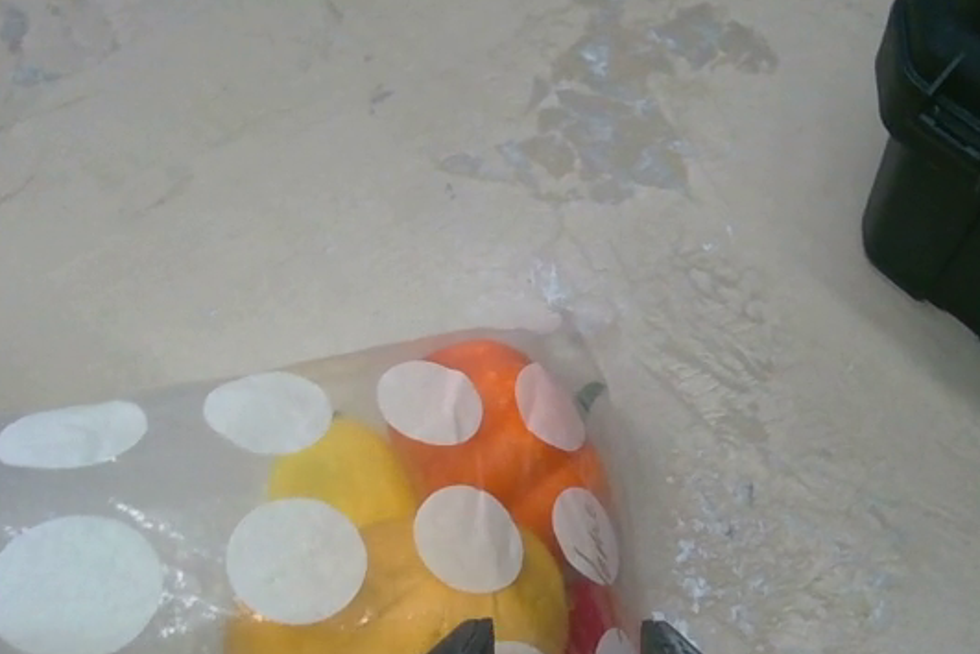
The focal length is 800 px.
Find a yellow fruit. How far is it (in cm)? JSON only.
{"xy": [347, 473], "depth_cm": 19.3}
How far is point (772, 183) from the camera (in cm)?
36.3
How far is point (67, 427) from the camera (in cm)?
17.9
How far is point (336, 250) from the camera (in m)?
0.36
